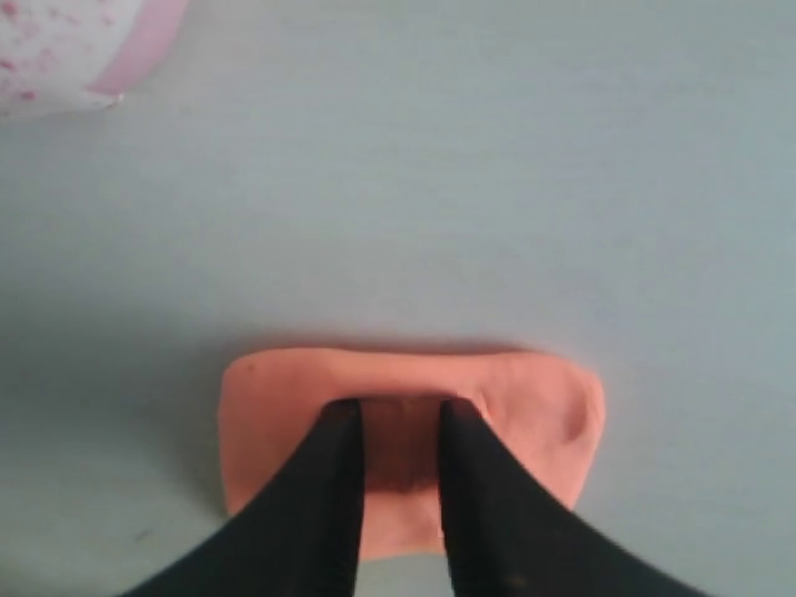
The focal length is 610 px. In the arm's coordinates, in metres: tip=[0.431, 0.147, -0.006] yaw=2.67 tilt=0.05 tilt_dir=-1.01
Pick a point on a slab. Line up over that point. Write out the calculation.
Slab: pixel (529, 401)
Where the gripper would land: (404, 443)
Offset right in the image ≈ 0.025 m
Offset up in the image ≈ 0.008 m
Image right, in the arm's axes = (cos(yaw), sin(yaw)) = (cos(2.67), sin(2.67)) = (-0.891, 0.454)
Image up, in the arm's axes = (-sin(yaw), cos(yaw)) = (-0.454, -0.891)
Move = offset right × image right + offset up × image up = 0.025 × (-0.891, 0.454) + 0.008 × (-0.454, -0.891) = (-0.026, 0.004) m
New position = tip + move = (0.431, 0.147) + (-0.026, 0.004) = (0.405, 0.151) m
Distance to move = √((-0.026)² + 0.004²) = 0.026 m
Lined up already (within 0.02 m)? 0.026 ≥ 0.02, so no
